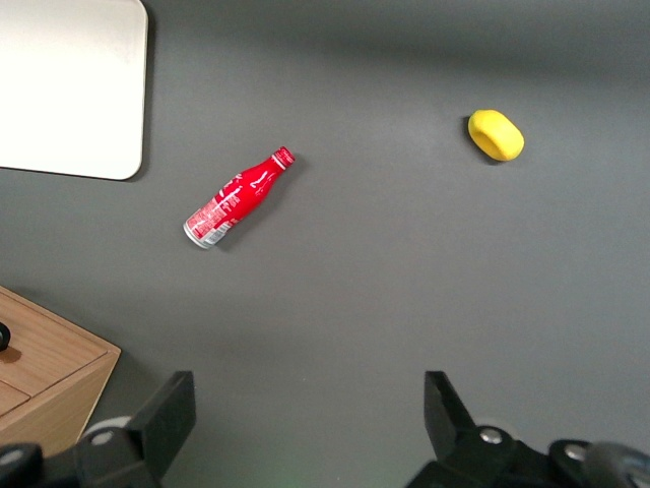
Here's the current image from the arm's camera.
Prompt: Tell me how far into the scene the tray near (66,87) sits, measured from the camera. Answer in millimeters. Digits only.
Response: 590

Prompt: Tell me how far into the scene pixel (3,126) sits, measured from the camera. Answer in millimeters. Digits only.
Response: 605

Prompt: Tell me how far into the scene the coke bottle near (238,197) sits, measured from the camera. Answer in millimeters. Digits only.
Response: 552

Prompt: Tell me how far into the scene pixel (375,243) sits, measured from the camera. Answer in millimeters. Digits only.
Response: 596

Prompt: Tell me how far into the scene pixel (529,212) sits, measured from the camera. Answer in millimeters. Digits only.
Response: 578

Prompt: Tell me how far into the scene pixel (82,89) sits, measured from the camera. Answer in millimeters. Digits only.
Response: 591

